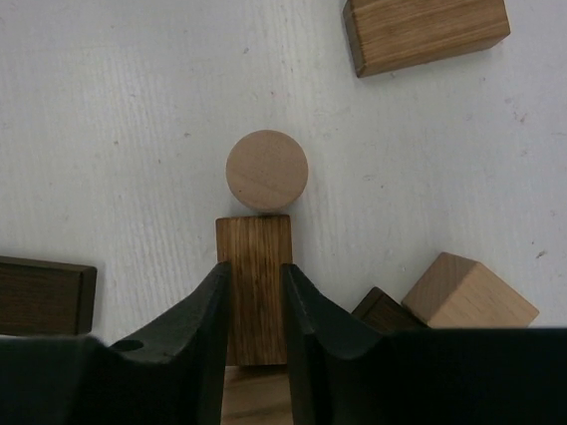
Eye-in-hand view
- In this image, is the tan cylinder narrower than 4.2cm?
a: Yes
b: No
- a
- What depth would a depth sensor at the camera report for the tan cylinder?
a: 30.1cm
b: 14.0cm
- b
- What's the camera's distance to the light cube?
a: 28.5cm
b: 58.3cm
c: 13.9cm
d: 119.4cm
- c
- Give me the range from the camera to the dark brown block @ column 16, row 293.
a: 3.2cm
b: 9.2cm
c: 5.5cm
d: 15.6cm
- d
